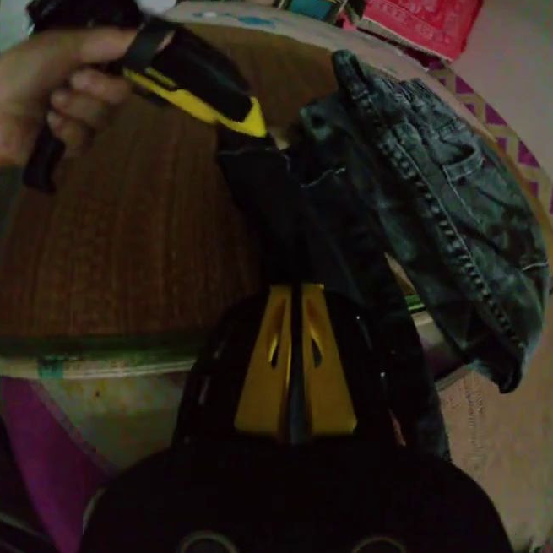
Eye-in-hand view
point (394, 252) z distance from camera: 33 cm.
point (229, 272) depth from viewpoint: 31 cm.
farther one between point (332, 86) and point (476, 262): Point (332, 86).
